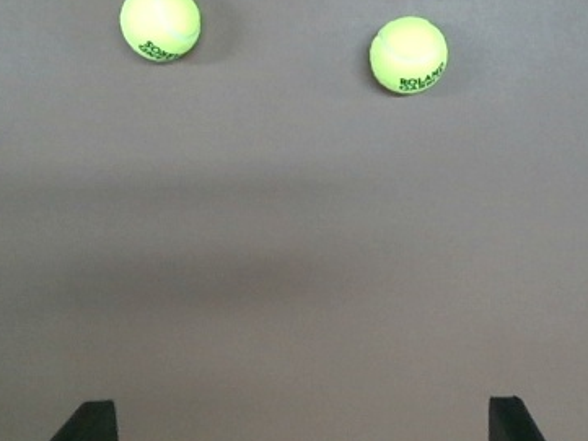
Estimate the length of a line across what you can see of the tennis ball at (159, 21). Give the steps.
True span ≈ 6.6 cm
Opposite edges: (121, 21), (199, 21)
Span in pixels = 199 - 121 = 78 px
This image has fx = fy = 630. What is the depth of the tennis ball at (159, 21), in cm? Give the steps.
Depth = focal length * true span / span in pixels = 630 * 6.6 / 78 = 53.3 cm
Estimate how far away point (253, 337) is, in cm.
64.1
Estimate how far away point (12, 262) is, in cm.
63.0
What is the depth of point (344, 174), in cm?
61.4
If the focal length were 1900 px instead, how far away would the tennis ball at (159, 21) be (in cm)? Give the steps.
Depth = focal length * true span / span in pixels = 1900 * 6.6 / 78 = 160.8 cm
